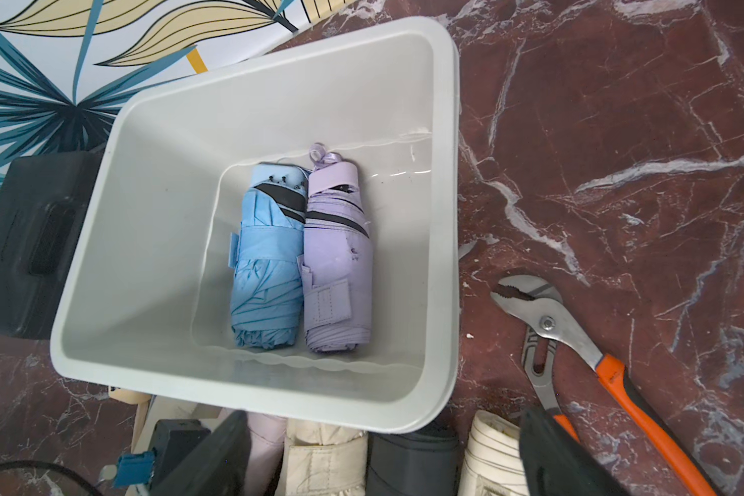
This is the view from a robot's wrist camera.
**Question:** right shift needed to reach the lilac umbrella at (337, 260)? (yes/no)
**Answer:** no

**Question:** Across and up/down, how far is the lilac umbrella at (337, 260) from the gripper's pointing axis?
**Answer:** left by 4.4 centimetres, down by 6.3 centimetres

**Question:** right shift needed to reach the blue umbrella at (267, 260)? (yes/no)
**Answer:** no

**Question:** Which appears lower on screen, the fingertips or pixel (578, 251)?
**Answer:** the fingertips

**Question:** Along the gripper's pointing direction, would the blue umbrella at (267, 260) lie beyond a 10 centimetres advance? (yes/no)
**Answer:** yes

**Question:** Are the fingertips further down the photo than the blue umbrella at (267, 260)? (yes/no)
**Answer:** yes

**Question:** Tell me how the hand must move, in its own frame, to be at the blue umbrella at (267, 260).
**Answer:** left by 11.2 centimetres, down by 7.4 centimetres, forward by 20.7 centimetres

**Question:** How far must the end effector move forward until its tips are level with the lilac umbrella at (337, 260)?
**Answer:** 19.1 centimetres

